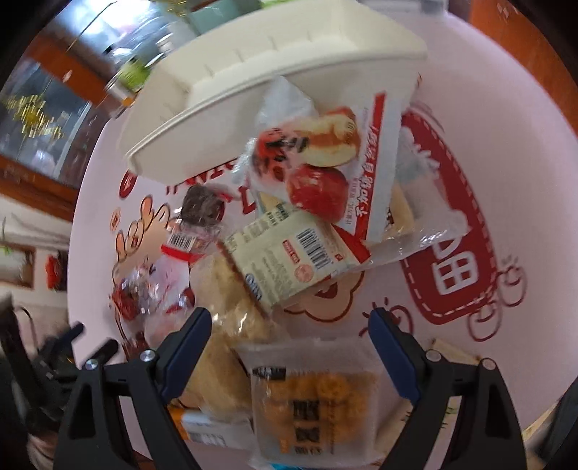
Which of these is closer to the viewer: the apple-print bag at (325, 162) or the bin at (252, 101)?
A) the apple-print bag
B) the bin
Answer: A) the apple-print bag
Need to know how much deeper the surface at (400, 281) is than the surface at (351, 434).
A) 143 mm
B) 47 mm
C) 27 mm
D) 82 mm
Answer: B) 47 mm
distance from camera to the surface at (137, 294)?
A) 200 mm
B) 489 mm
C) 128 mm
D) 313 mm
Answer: A) 200 mm
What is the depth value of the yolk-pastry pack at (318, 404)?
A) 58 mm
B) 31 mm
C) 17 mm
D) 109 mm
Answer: D) 109 mm
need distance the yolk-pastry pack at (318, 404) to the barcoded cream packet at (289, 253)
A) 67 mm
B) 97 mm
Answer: B) 97 mm
